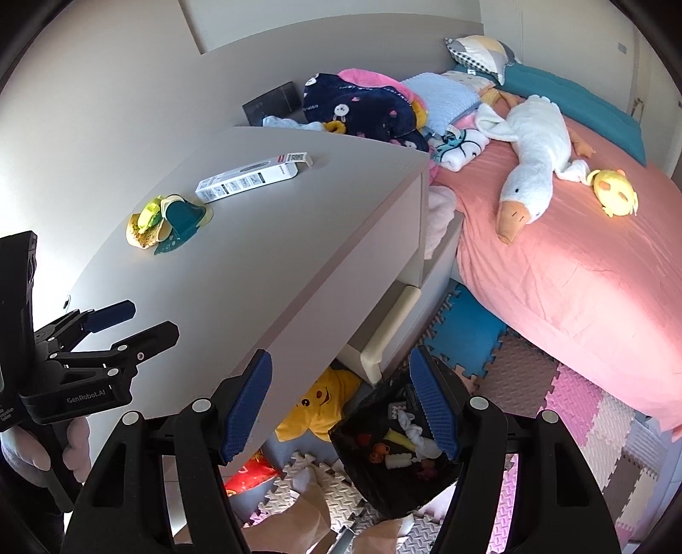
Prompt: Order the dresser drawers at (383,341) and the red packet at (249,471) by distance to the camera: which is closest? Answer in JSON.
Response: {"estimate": "dresser drawers"}

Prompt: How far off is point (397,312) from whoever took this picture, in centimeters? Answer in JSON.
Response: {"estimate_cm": 53.0}

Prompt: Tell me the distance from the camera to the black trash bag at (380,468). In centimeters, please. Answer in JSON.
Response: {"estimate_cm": 65.5}

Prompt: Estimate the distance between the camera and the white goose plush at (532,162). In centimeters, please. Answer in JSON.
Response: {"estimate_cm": 52.2}

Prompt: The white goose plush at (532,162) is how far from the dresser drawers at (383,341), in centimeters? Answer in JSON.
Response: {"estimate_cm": 63.9}

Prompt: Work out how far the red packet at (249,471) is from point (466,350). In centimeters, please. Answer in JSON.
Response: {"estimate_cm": 88.2}

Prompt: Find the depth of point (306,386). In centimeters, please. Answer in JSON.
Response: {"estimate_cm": 32.8}

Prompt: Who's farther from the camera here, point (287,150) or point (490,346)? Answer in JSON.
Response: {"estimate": "point (490,346)"}

